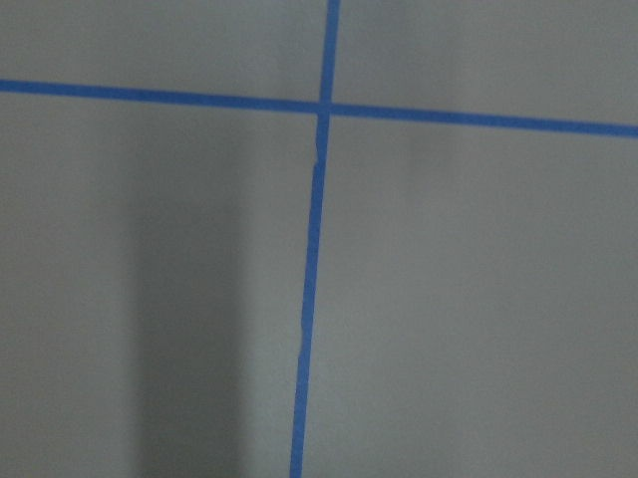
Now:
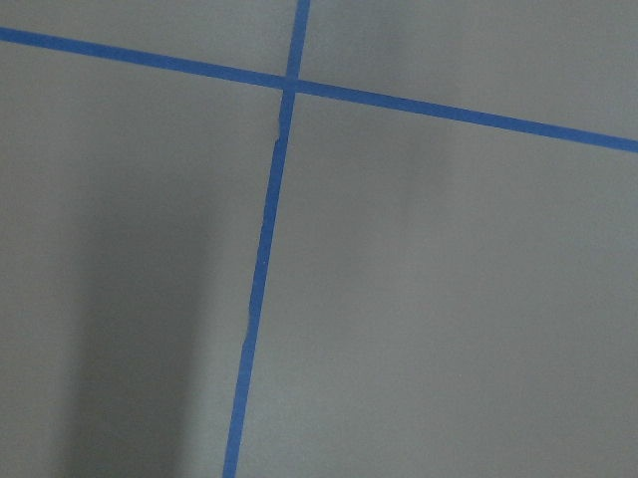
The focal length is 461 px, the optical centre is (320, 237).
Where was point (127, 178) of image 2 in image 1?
[180, 212]
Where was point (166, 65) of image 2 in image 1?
[206, 102]
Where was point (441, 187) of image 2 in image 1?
[477, 195]
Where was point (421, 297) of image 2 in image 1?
[464, 302]
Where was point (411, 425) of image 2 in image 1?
[461, 422]
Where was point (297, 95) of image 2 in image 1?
[331, 116]
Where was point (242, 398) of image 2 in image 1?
[302, 405]
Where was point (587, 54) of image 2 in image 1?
[620, 47]
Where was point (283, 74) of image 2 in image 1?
[317, 99]
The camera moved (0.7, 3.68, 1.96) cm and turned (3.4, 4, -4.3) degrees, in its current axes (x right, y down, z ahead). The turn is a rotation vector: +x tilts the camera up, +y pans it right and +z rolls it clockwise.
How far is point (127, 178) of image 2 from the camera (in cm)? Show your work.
In image 1: (180, 212)
Lens distortion: small
Corrected for the turn = (180, 212) rotated by (-3.4, -4, 4.3) degrees = (146, 227)
Parallax in y = 227 - 178 = 49 px
Pixels from centre = 227 - 237 = -10 px
Depth = (focal length * move down - pixels from centre * move ahead) / parallax = (461 * 3.68 - (-10) * 1.96) / 49 = (1696.48 - (-19.6)) / 49 = 1716.08 / 49 = 35.0 cm
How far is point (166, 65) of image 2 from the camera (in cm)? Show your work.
In image 1: (206, 102)
Lens distortion: small
Corrected for the turn = (206, 102) rotated by (-3.4, -4, 4.3) degrees = (183, 120)
Parallax in y = 120 - 65 = 55 px
Pixels from centre = 120 - 237 = -117 px
Depth = (focal length * move down - pixels from centre * move ahead) / parallax = (461 * 3.68 - (-117) * 1.96) / 55 = (1696.48 - (-229.32)) / 55 = 1925.8 / 55 = 35.0 cm
